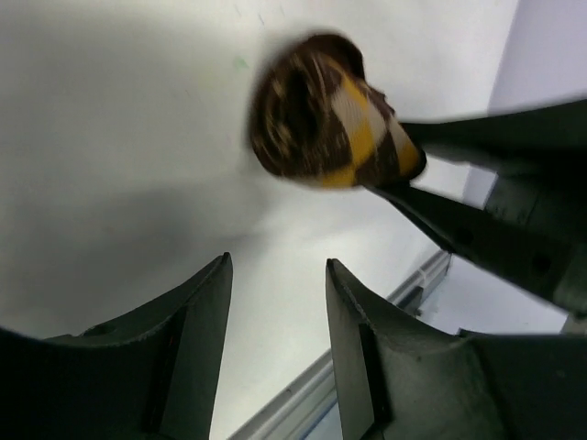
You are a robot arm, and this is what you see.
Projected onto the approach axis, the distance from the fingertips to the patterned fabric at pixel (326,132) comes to 2.1 cm.
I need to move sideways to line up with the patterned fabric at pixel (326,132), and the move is 1.8 cm right.
